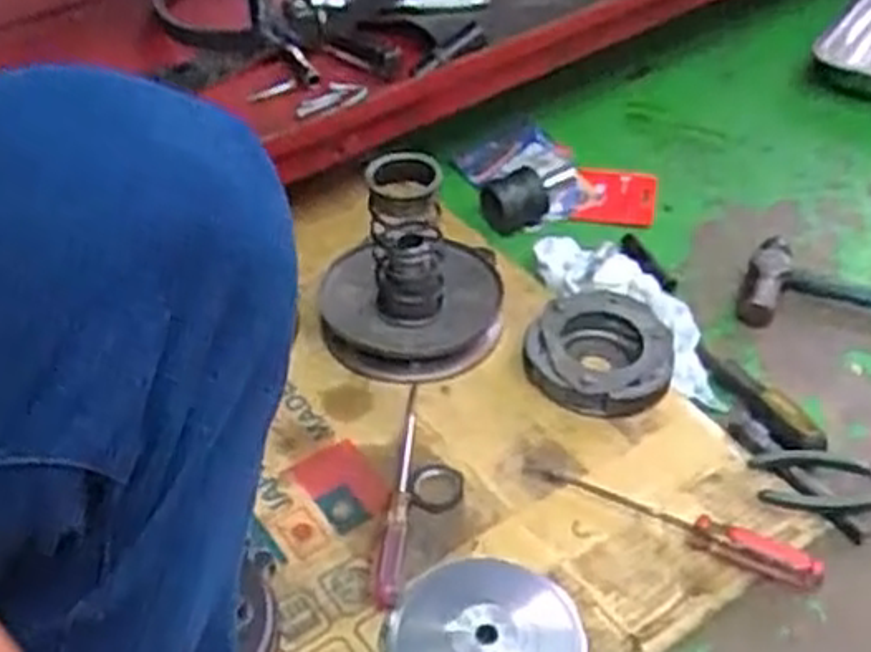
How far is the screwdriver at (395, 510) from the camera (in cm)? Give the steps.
Edge pixels: (412, 383), (386, 609)
Physical span across the view ≈ 16.5 cm
Span in the image = √((412 − 386)² + (609 − 383)²) = 227 px
Focal length ≈ 1110 px
Depth = focal length × physical span ÷ span in the image = 1110 × 16.5 ÷ 227 = 80.7 cm
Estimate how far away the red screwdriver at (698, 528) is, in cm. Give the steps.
Edge pixels: (539, 474), (823, 576)
Physical span across the view ≈ 21.2 cm
Span in the image = √((823 − 539)² + (576 − 474)²) = 302 px
Depth = focal length × physical span ÷ span in the image = 1110 × 21.2 ÷ 302 = 77.9 cm
